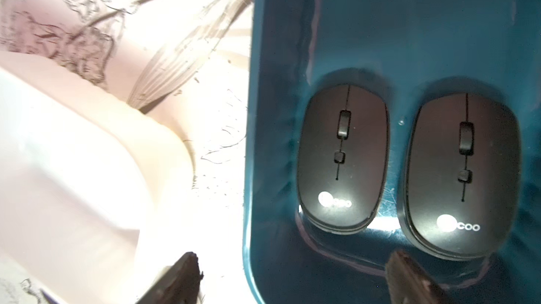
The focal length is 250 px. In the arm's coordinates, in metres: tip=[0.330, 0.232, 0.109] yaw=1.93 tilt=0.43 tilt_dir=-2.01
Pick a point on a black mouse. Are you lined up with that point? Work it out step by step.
Black mouse: pixel (345, 128)
Spot straight below the gripper: (327, 192)
Offset right in the image ≈ 0.008 m
Offset up in the image ≈ 0.040 m
Image right, in the arm's axes = (cos(yaw), sin(yaw)) = (cos(1.93), sin(1.93)) = (-0.352, 0.936)
Image up, in the arm's axes = (-sin(yaw), cos(yaw)) = (-0.936, -0.352)
Move = offset right × image right + offset up × image up = 0.008 × (-0.352, 0.936) + 0.040 × (-0.936, -0.352) = (-0.040, -0.007) m
New position = tip + move = (0.330, 0.232) + (-0.040, -0.007) = (0.290, 0.225) m
Distance to move = √((-0.040)² + (-0.007)²) = 0.041 m
Lined up (within 0.02 m)? 0.041 ≥ 0.02, so no
